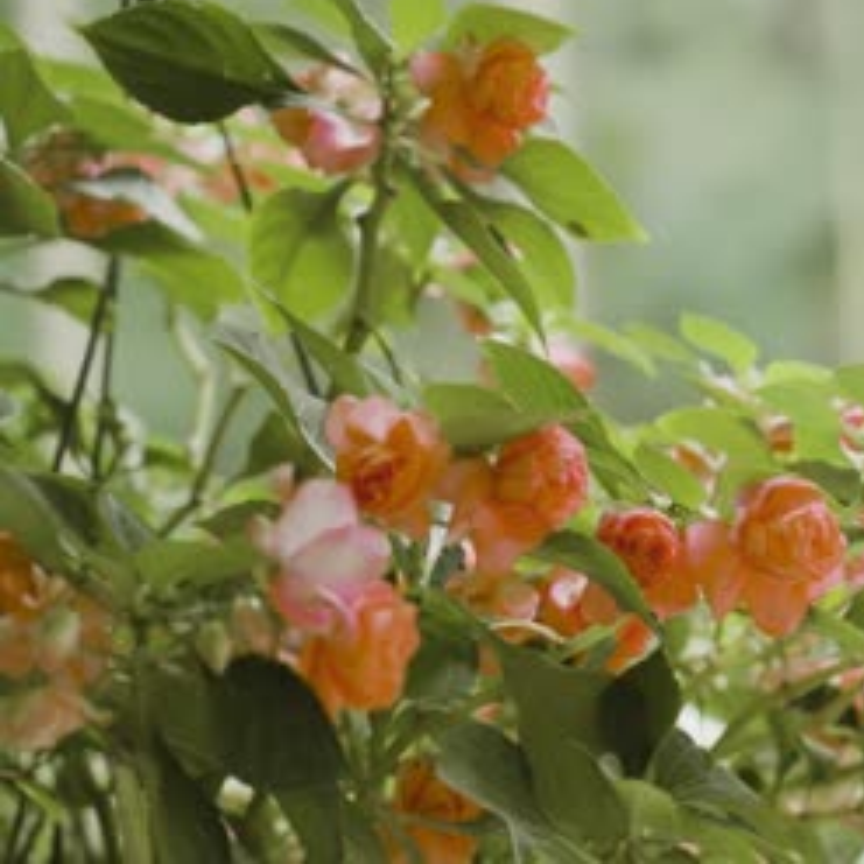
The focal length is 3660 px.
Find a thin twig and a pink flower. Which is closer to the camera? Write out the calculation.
Thin twig: at (208, 459), depth ≈ 101.5 cm
Pink flower: at (771, 554), depth ≈ 84.1 cm
Depths: 84.1 < 101.5
Answer: pink flower
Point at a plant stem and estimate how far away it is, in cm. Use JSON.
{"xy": [372, 229], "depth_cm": 95.0}
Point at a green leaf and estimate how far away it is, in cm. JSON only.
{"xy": [187, 57], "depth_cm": 87.1}
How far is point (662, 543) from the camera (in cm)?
84.5
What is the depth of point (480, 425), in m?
0.810
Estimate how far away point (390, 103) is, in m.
0.915
